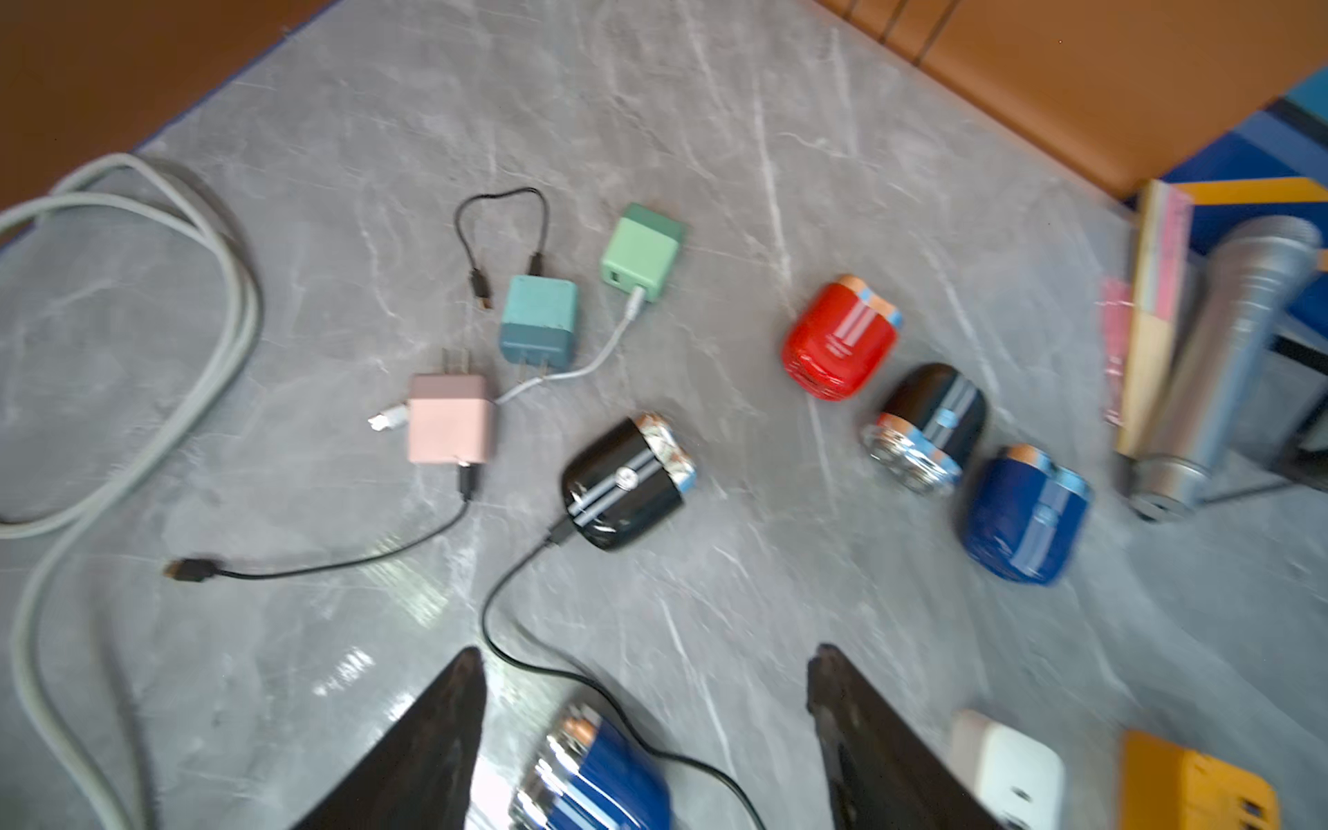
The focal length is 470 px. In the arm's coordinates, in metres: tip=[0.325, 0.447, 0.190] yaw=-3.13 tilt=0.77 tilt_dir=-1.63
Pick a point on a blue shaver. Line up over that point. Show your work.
Blue shaver: pixel (596, 779)
Where the gripper would land: (629, 603)
Offset right in the image ≈ -0.014 m
Offset up in the image ≈ -0.067 m
Image right, in the arm's axes = (cos(yaw), sin(yaw)) = (cos(-3.13), sin(-3.13)) = (-1.000, -0.012)
Image up, in the arm's axes = (-sin(yaw), cos(yaw)) = (0.012, -1.000)
Move = offset right × image right + offset up × image up = -0.014 × (-1.000, -0.012) + (-0.067) × (0.012, -1.000) = (0.013, 0.067) m
Target = tip + move = (0.325, 0.447) + (0.013, 0.067) = (0.338, 0.514) m
Length of the move = √(0.013² + 0.067²) = 0.068 m
Lined up before the move (within 0.02 m)? 0.068 ≥ 0.02, so no
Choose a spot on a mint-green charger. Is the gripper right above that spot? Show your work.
Mint-green charger: pixel (642, 251)
Where the gripper would land: (629, 603)
Offset right in the image ≈ 0.002 m
Offset up in the image ≈ 0.191 m
Image right, in the arm's axes = (cos(yaw), sin(yaw)) = (cos(-3.13), sin(-3.13)) = (-1.000, -0.012)
Image up, in the arm's axes = (-sin(yaw), cos(yaw)) = (0.012, -1.000)
Move = offset right × image right + offset up × image up = 0.002 × (-1.000, -0.012) + 0.191 × (0.012, -1.000) = (0.000, -0.191) m
Target = tip + move = (0.325, 0.447) + (0.000, -0.191) = (0.325, 0.256) m
Length of the move = √(0.000² + (-0.191)²) = 0.191 m
Lined up (within 0.02 m)? 0.191 ≥ 0.02, so no
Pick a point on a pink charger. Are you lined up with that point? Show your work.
Pink charger: pixel (452, 420)
Where the gripper would land: (629, 603)
Offset right in the image ≈ -0.097 m
Offset up in the image ≈ 0.086 m
Image right, in the arm's axes = (cos(yaw), sin(yaw)) = (cos(-3.13), sin(-3.13)) = (-1.000, -0.012)
Image up, in the arm's axes = (-sin(yaw), cos(yaw)) = (0.012, -1.000)
Move = offset right × image right + offset up × image up = -0.097 × (-1.000, -0.012) + 0.086 × (0.012, -1.000) = (0.098, -0.085) m
Target = tip + move = (0.325, 0.447) + (0.098, -0.085) = (0.423, 0.362) m
Length of the move = √(0.098² + (-0.085)²) = 0.130 m
Lined up (within 0.02 m)? 0.130 ≥ 0.02, so no
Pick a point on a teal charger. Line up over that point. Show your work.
Teal charger: pixel (539, 323)
Where the gripper would land: (629, 603)
Offset right in the image ≈ -0.056 m
Offset up in the image ≈ 0.143 m
Image right, in the arm's axes = (cos(yaw), sin(yaw)) = (cos(-3.13), sin(-3.13)) = (-1.000, -0.012)
Image up, in the arm's axes = (-sin(yaw), cos(yaw)) = (0.012, -1.000)
Move = offset right × image right + offset up × image up = -0.056 × (-1.000, -0.012) + 0.143 × (0.012, -1.000) = (0.058, -0.142) m
Target = tip + move = (0.325, 0.447) + (0.058, -0.142) = (0.383, 0.305) m
Length of the move = √(0.058² + (-0.142)²) = 0.153 m
Lined up before the move (within 0.02 m)? 0.153 ≥ 0.02, so no
